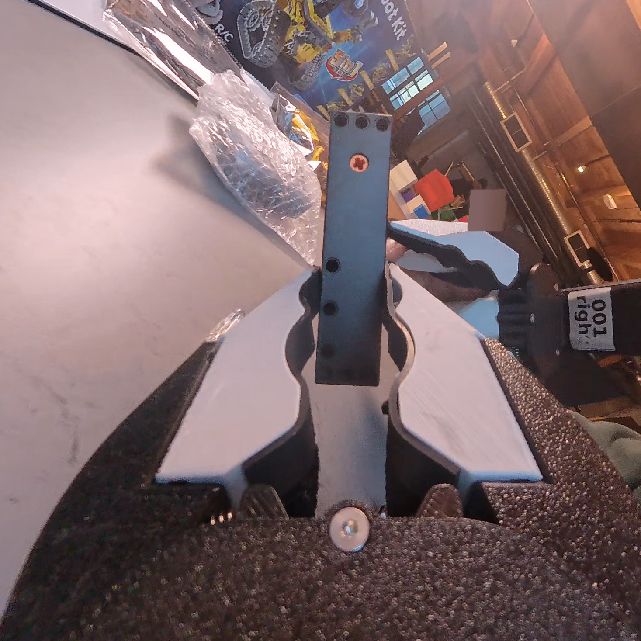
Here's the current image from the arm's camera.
Which sits further from the lens, point (505, 252) or point (248, 61)?

That would be point (248, 61).

Report the depth value at point (391, 213).

65.3 cm, roughly.

How far is point (58, 50) located from point (298, 11)?

About 33.7 cm apart.

Kindly provide the distance between point (82, 438) and point (505, 252).

Roughly 21.1 cm.

